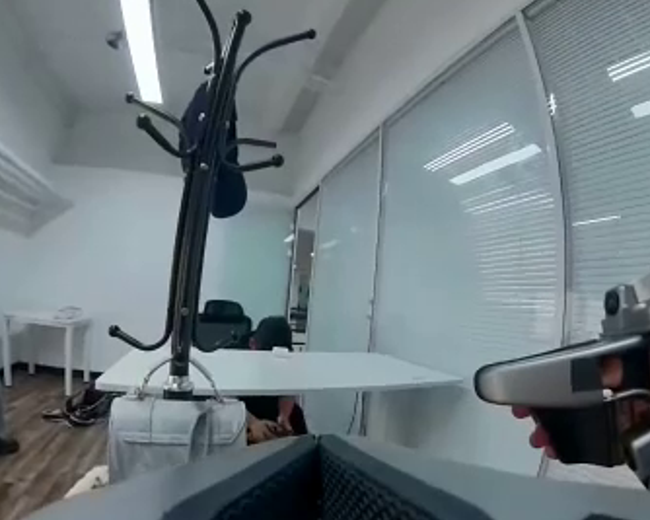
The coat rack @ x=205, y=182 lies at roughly 483 mm from the camera.
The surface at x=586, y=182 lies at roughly 753 mm from the camera.
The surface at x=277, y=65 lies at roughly 2813 mm from the camera.
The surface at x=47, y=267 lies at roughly 2671 mm from the camera.
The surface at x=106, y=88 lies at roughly 2759 mm from the camera.
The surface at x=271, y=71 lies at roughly 2891 mm from the camera.
